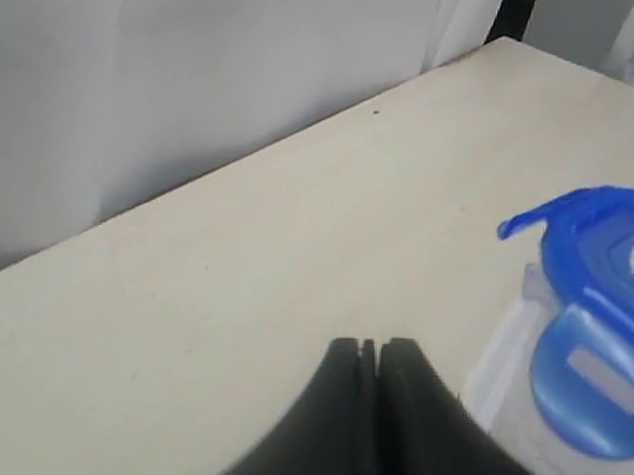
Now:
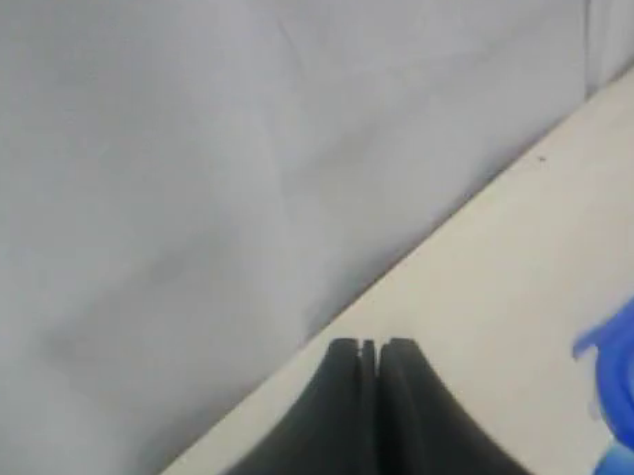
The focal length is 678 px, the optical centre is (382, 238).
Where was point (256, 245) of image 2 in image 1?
[66, 88]
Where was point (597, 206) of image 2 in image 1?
[423, 169]
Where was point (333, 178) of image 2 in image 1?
[174, 47]
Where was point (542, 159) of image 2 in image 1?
[376, 112]
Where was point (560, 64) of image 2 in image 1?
[412, 27]
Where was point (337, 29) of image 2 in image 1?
out of view
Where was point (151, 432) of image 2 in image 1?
out of view
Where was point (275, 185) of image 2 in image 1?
[108, 25]
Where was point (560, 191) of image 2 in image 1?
[390, 146]
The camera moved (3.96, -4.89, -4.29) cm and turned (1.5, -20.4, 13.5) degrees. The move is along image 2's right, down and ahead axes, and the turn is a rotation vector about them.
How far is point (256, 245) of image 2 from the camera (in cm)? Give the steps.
Match in image 1: (66, 88)
Lens distortion: small
Without the rotation = (66, 88) rotated by (-1.5, 20.4, -13.5) degrees = (305, 163)
Parallax in y = 163 - 245 = -82 px
Pixels from centre = 163 - 238 = -75 px
Depth = (focal length × move down - pixels from centre × move ahead) / parallax = (678 × (-4.89) - (-75) × (-4.29)) / (-82) = (-3315.42 - 321.75) / (-82) = -3637.17 / (-82) = 44.4 cm
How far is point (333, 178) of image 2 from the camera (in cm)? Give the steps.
Match in image 1: (174, 47)
Lens distortion: small
Without the rotation = (174, 47) rotated by (-1.5, 20.4, -13.5) degrees = (386, 98)
Parallax in y = 98 - 178 = -80 px
Pixels from centre = 98 - 238 = -140 px
Depth = (focal length × move down - pixels from centre × move ahead) / parallax = (678 × (-4.89) - (-140) × (-4.29)) / (-80) = (-3315.42 - 600.6) / (-80) = -3916.02 / (-80) = 49.0 cm
